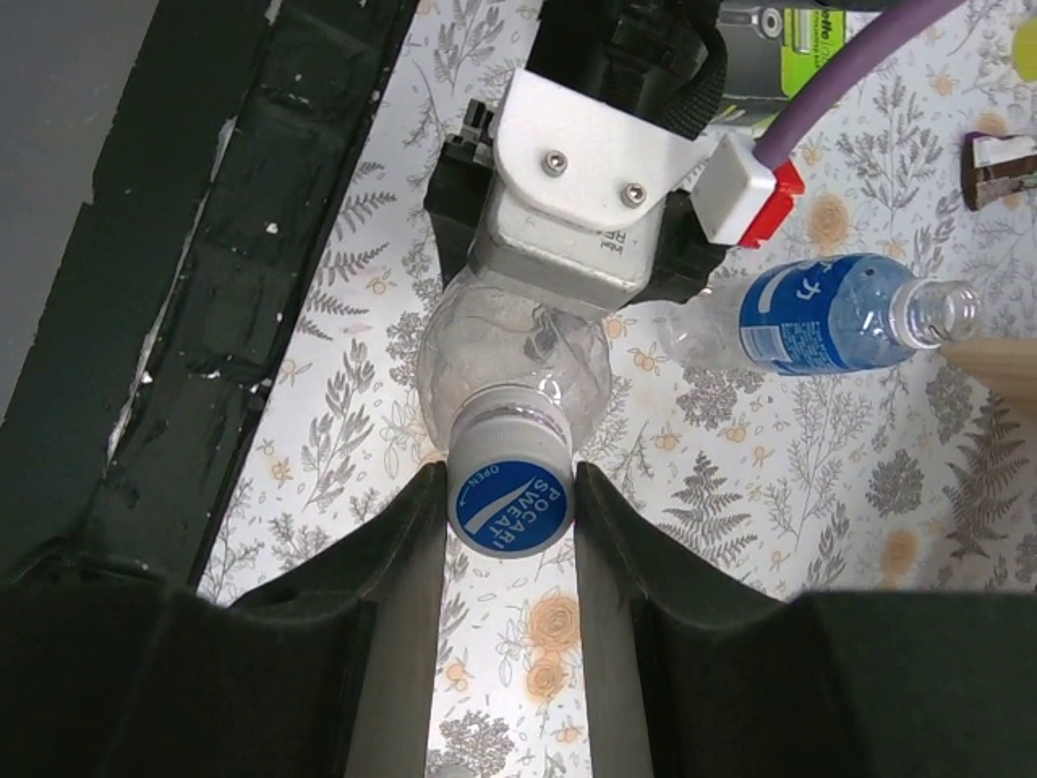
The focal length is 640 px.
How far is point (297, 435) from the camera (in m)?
0.39
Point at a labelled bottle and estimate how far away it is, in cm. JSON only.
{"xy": [854, 312], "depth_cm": 29.4}
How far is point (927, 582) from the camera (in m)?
0.56
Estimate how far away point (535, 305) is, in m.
0.17
